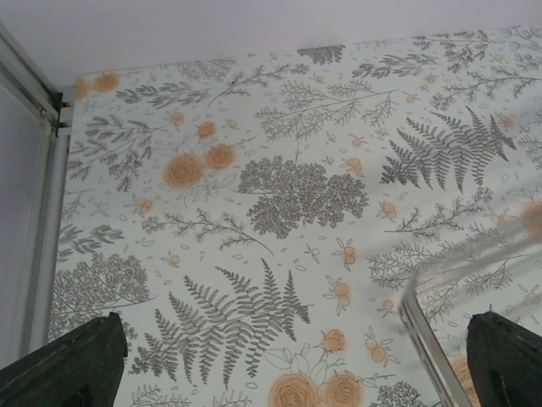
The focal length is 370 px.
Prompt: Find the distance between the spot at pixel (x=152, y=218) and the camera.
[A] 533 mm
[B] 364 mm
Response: [B] 364 mm

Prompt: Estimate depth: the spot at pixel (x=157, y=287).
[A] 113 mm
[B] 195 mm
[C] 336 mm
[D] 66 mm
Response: [C] 336 mm

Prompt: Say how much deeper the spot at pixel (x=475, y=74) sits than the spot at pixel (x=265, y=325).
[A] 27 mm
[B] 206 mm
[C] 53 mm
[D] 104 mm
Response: [D] 104 mm

